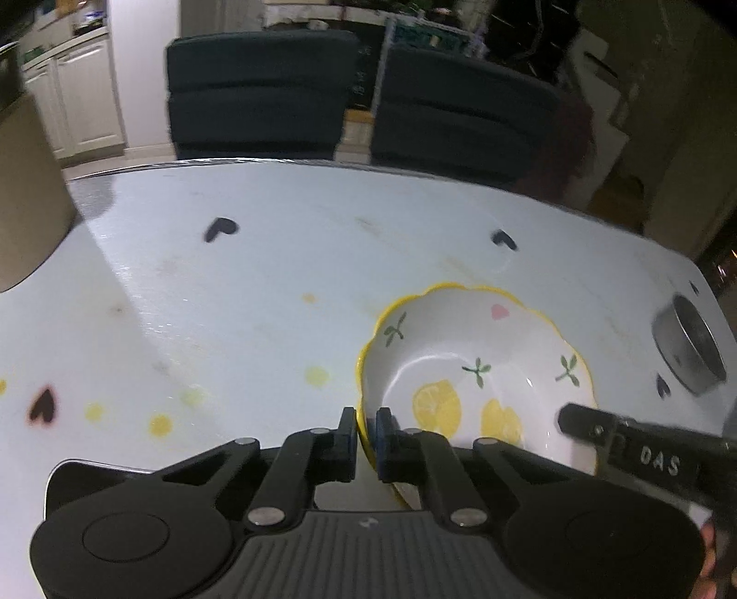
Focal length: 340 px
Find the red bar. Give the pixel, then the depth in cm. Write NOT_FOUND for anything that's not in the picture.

NOT_FOUND

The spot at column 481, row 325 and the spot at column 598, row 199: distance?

They're about 255.1 centimeters apart.

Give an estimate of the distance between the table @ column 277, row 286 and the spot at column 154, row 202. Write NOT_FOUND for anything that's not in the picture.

Around 17.5 centimeters, point to point.

